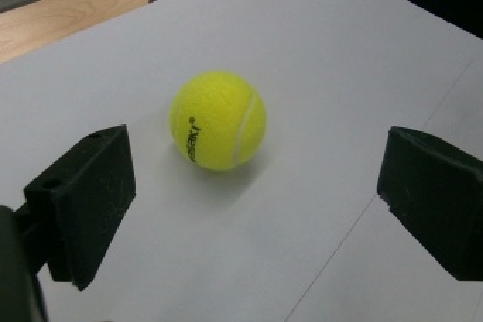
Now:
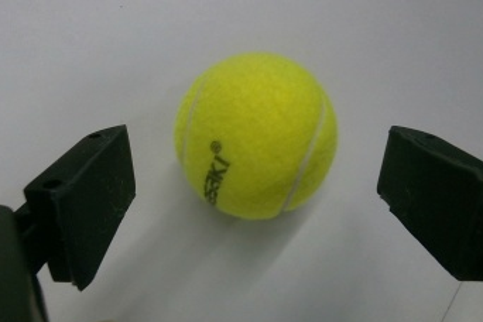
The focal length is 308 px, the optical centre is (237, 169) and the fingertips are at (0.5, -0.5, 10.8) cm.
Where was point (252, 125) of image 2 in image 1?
[210, 107]
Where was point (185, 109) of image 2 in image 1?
[175, 103]
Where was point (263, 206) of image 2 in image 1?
[221, 156]
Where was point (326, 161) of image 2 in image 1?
[256, 128]
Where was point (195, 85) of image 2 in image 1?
[180, 91]
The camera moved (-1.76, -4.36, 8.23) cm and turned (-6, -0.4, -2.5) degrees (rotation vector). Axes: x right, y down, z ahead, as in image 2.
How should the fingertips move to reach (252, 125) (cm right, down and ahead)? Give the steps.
Match in image 1: (210, 107)
Lens distortion: small
Without the rotation = (210, 107) rotated by (6, 0.4, 2.5) degrees = (215, 72)
Disparity in y = 72 - 125 = -53 px
Pixels from centre = 72 - 169 = -97 px
Depth = (focal length × move down - pixels from centre × move ahead) / disparity = (308 × (-4.36) - (-97) × 8.23) / (-53) = (-1342.88 - (-798.31)) / (-53) = -544.57 / (-53) = 10.3 cm
Right of the camera = (x - centre x) × depth / focal length = (252 - 237) × 10.3 / 308 = 0.5 cm
Down from the camera = (y - centre y) × depth / focal length = (125 - 169) × 10.3 / 308 = -1.5 cm
From the fingertips = (right, down, depth) - fingertips = (0.5, -1.5, 10.3) - (0.5, -0.5, 10.8) = (0.0, -1.0, -0.5) cm
Would closing now pinch that exact spot? maybe
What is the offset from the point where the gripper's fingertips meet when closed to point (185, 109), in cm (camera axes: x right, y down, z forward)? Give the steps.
Match in image 1: (175, 103)
Lens distortion: small
Without the rotation = (175, 103) rotated by (6, 0.4, 2.5) degrees = (179, 66)
Disparity in y = 66 - 109 = -43 px
Pixels from centre = 66 - 169 = -103 px
Depth = (focal length × move down - pixels from centre × move ahead) / disparity = (308 × (-4.36) - (-103) × 8.23) / (-43) = (-1342.88 - (-847.69)) / (-43) = -495.19 / (-43) = 11.5 cm
Right of the camera = (x - centre x) × depth / focal length = (185 - 237) × 11.5 / 308 = -1.9 cm
Down from the camera = (y - centre y) × depth / focal length = (109 - 169) × 11.5 / 308 = -2.2 cm
From the fingertips = (right, down, depth) - fingertips = (-1.9, -2.2, 11.5) - (0.5, -0.5, 10.8) = (-2.4, -1.7, 0.7) cm
Would closing now pinch that exact spot? maybe
